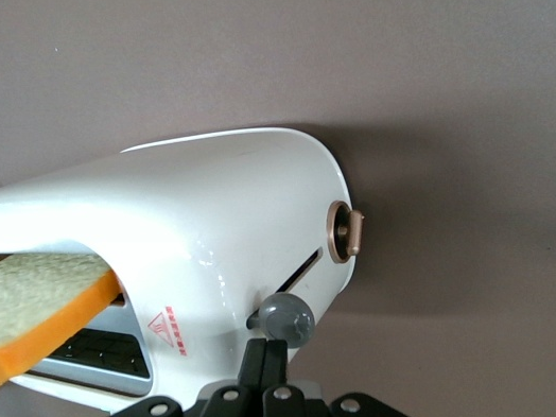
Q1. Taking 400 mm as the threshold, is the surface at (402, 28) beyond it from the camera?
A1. no

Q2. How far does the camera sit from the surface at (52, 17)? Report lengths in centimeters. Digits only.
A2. 36.4

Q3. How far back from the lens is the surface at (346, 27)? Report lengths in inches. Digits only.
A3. 10.0

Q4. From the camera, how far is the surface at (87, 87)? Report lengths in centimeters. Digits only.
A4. 37.1

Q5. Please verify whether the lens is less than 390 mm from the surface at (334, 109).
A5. yes

